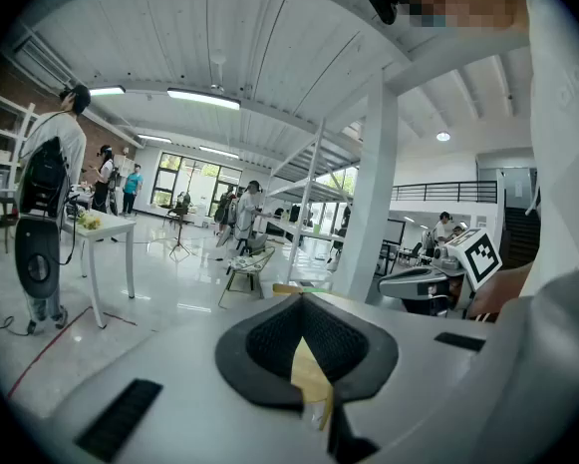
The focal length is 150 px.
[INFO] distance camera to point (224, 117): 2.67 metres.
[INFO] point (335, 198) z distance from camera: 1.68 metres.
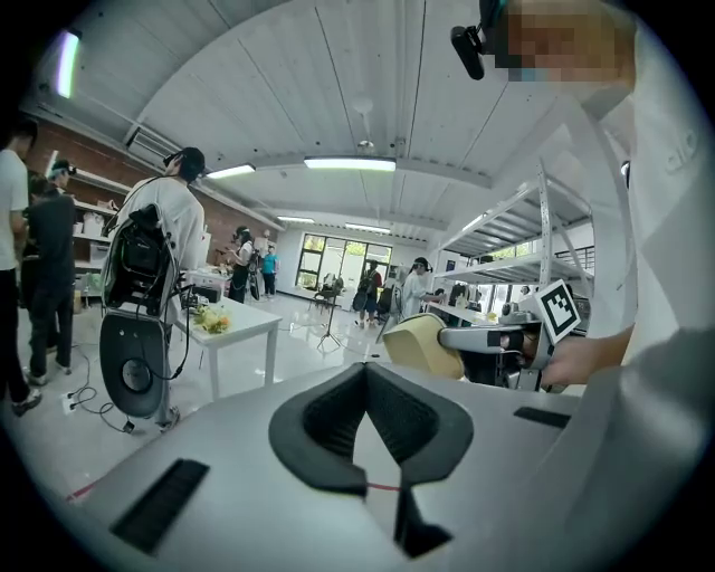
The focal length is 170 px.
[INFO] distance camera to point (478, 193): 2.23 metres.
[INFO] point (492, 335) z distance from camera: 0.17 metres.
